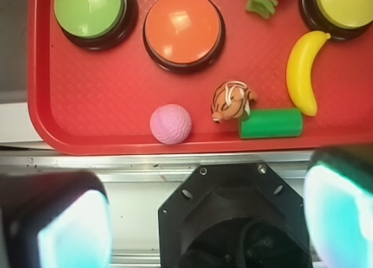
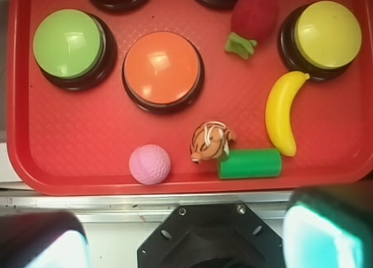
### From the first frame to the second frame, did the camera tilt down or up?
up

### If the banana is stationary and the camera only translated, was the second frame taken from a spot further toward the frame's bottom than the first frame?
no

